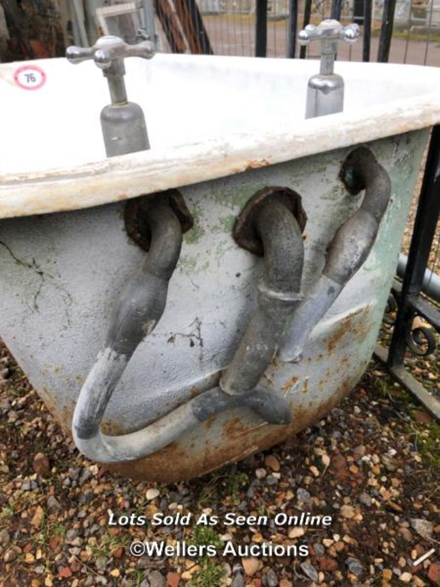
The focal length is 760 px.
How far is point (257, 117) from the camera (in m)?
1.162
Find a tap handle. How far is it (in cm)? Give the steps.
Pixel: (110, 51)
Endpoints: (66, 55), (154, 48)
Span in pixels = √((154 − 66)² + (55 − 48)²) = 88 px
Physical span ≈ 8.6 cm
Depth = focal length × physical span ÷ span in pixels = 760 × 8.6 ÷ 88 = 74.3 cm
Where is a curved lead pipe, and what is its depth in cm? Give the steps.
Pixel: (146, 317)
Endpoints: (87, 455), (296, 222)
Span in pixels = √((296 − 87)² + (455 − 222)²) = 313 px
Physical span ≈ 27.7 cm
Depth = focal length × physical span ÷ span in pixels = 760 × 27.7 ÷ 313 = 67.3 cm
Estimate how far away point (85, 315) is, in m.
0.688
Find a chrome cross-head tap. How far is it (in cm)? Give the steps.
Pixel: (119, 108)
Endpoints: (105, 37), (129, 152)
Span in pixels = √((129 − 105)² + (152 − 37)²) = 117 px
Physical span ≈ 12.6 cm
Depth = focal length × physical span ÷ span in pixels = 760 × 12.6 ÷ 117 = 81.8 cm
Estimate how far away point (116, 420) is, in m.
0.766
